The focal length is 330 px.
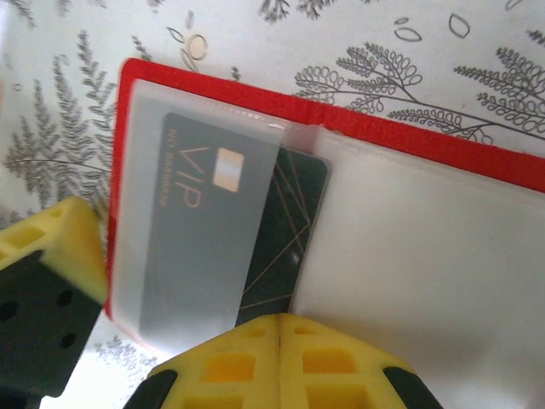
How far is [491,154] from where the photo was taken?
7.1 centimetres

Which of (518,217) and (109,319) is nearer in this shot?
(518,217)

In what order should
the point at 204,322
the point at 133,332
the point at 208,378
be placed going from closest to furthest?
the point at 208,378
the point at 204,322
the point at 133,332

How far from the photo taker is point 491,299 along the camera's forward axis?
0.074m

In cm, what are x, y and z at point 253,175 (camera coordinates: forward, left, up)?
(9.5, 0.6, 0.8)

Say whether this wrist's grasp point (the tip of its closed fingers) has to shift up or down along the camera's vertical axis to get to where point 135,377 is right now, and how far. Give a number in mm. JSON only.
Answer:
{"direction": "down", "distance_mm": 41}

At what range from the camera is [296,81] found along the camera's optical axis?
9.0cm

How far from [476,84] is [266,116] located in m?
0.050

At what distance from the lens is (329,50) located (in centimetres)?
8.5

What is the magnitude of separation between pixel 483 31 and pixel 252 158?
61 mm

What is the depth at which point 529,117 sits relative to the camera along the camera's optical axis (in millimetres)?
68

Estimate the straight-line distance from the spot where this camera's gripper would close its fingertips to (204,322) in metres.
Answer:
0.034

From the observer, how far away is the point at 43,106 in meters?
0.145

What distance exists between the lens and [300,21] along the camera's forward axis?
0.285ft

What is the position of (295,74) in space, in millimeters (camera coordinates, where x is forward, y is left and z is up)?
(90, -5, 35)

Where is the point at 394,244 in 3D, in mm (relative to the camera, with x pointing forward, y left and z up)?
(81, -29, -10)

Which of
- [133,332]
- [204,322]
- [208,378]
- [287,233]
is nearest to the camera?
[208,378]

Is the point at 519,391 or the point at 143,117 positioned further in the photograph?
the point at 143,117

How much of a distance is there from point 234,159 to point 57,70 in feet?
0.320

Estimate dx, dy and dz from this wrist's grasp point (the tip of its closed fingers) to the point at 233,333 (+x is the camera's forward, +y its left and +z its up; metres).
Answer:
(-0.015, 0.011, 0.005)

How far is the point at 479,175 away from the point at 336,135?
0.108ft

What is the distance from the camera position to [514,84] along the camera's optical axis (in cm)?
6.8

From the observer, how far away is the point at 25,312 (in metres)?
0.099

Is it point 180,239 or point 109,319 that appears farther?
point 109,319

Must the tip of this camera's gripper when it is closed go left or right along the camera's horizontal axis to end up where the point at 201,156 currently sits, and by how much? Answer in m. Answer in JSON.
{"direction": "left", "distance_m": 0.024}

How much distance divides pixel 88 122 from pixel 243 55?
7.6 cm

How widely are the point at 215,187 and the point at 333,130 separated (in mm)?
40
